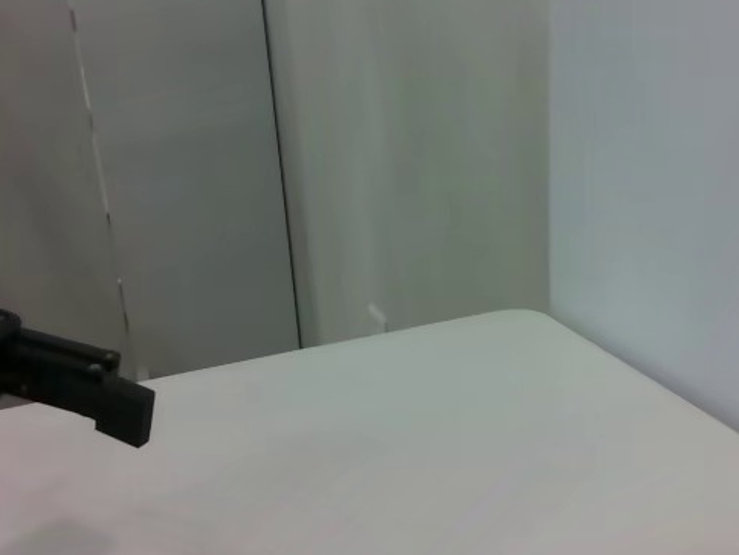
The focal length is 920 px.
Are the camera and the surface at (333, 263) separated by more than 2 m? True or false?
false
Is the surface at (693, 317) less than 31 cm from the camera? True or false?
false
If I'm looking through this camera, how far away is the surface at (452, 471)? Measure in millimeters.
557 mm
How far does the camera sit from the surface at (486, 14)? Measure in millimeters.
850 mm
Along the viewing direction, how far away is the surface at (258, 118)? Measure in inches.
64.4 in
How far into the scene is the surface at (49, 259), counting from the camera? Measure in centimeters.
169.1 cm
